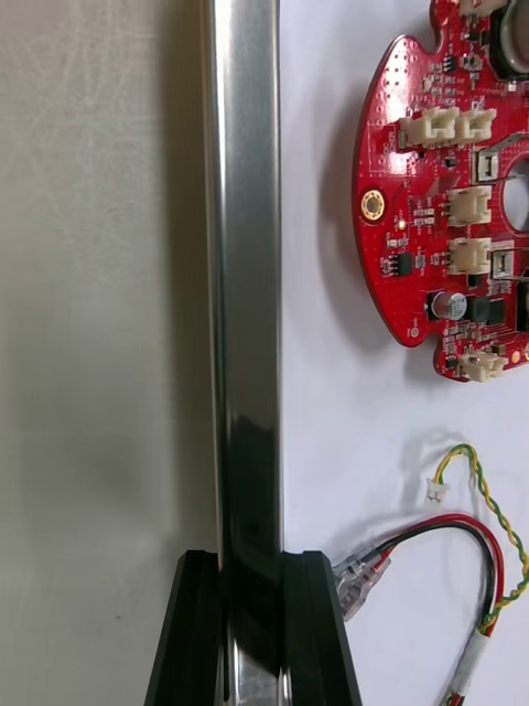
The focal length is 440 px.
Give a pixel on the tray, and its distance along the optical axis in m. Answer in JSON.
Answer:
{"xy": [410, 194], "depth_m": 0.106}

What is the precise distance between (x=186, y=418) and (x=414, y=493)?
2.98 inches

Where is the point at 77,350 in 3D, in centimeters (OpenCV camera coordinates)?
(-3.9, -0.1, 9.5)

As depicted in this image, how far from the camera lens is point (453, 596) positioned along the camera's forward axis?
0.149 m

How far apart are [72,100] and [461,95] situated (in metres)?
0.089

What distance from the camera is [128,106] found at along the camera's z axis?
0.290 ft

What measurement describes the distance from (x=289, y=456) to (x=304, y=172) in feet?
0.243

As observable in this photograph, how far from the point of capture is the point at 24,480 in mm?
98

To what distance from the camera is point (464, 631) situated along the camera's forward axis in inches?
6.09

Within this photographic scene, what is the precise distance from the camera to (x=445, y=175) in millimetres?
108

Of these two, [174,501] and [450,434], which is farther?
[450,434]

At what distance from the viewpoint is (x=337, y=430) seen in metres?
0.124

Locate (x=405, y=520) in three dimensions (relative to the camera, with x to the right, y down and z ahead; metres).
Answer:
(0.046, 0.052, 0.134)

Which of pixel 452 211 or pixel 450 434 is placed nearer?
pixel 452 211

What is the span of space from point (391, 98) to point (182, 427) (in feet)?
0.301

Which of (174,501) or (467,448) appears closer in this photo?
(174,501)

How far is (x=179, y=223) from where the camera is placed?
96 mm

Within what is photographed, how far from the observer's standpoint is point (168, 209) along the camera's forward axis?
0.095 metres
